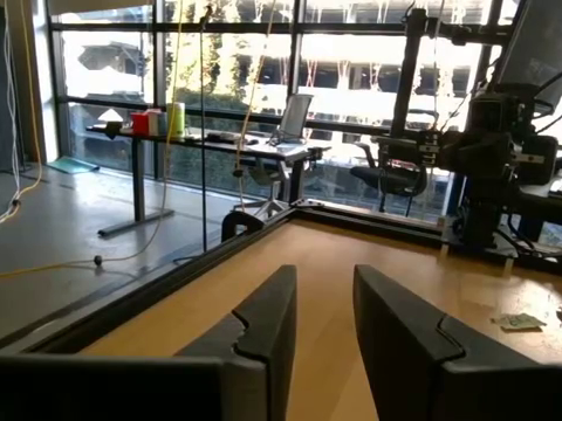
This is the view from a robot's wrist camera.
Prompt: I want to know how far the point at (x=27, y=25) is from the camera.
(A) 7.75m (B) 3.92m
Response: B

Prompt: In terms of distance to the camera, which is greater: the point at (x=334, y=29) or the point at (x=466, y=315)?
(A) the point at (x=334, y=29) (B) the point at (x=466, y=315)
Response: A

Prompt: Which one is more distant from the lens: the point at (x=139, y=213) or the point at (x=144, y=77)?
(A) the point at (x=139, y=213) (B) the point at (x=144, y=77)
Response: B

Prompt: Let me know the depth of the point at (x=249, y=144).
(A) 0.74m (B) 1.59m (C) 2.34m (D) 1.09m
Response: C

Prompt: Between the point at (x=334, y=29) and the point at (x=466, y=315), what's the distance?
(A) 2.98m (B) 10.91m (C) 5.70m (D) 20.88m
Response: A

